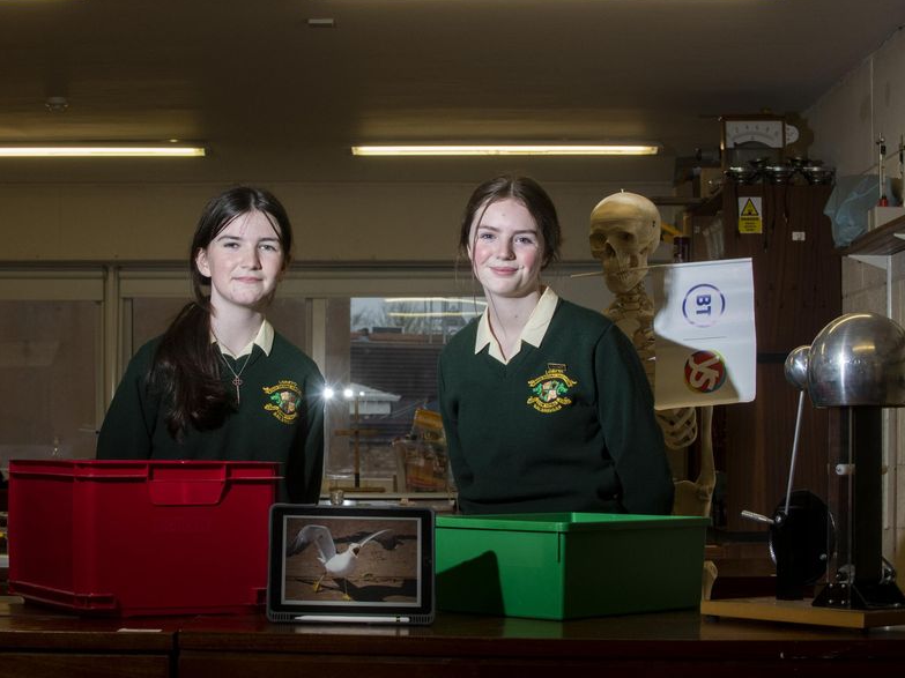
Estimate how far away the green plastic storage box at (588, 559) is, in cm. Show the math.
Edge pixels: (435, 566), (704, 566)
True size ≈ 38.6 cm
Size in the image = 704 - 435 = 269 px
Focal length ≈ 1350 px
Depth = focal length · true size / size in the image = 1350 · 38.6 / 269 = 193.7 cm
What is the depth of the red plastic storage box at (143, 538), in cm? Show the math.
Edge pixels: (6, 535), (269, 538)
True size ≈ 37.3 cm
Size in the image = √((269 - 6)² + (538 - 535)²) = 263 px
Depth = focal length · true size / size in the image = 1350 · 37.3 / 263 = 191.5 cm
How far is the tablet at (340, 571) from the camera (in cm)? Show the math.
Edge pixels: (267, 564), (435, 564)
True size ≈ 22.7 cm
Size in the image = 435 - 267 = 168 px
Depth = focal length · true size / size in the image = 1350 · 22.7 / 168 = 182.4 cm
